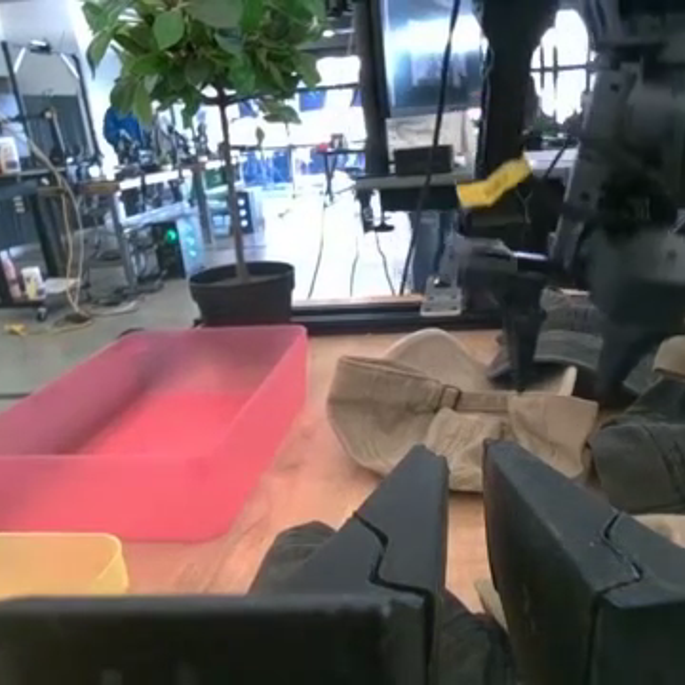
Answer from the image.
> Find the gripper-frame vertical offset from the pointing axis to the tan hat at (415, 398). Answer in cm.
down: 13.3 centimetres
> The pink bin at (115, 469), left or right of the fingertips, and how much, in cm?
left: 19.0 centimetres
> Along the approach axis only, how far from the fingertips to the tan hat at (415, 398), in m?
0.316 metres
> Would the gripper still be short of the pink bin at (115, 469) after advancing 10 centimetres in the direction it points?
yes
